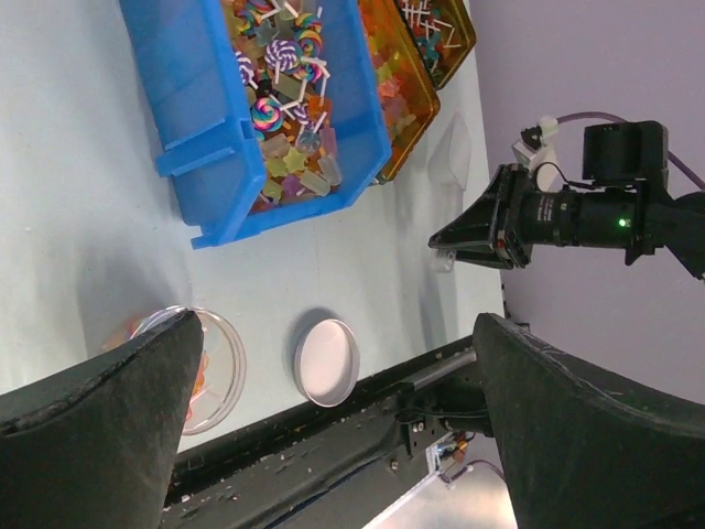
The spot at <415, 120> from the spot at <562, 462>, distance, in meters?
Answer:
0.540 m
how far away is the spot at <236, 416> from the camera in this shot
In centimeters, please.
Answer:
39.4 cm
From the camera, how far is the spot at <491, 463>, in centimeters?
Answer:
72.0 cm
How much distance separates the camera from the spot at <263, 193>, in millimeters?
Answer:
383 mm
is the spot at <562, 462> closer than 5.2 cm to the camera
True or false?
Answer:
false
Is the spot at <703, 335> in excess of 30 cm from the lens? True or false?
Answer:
true
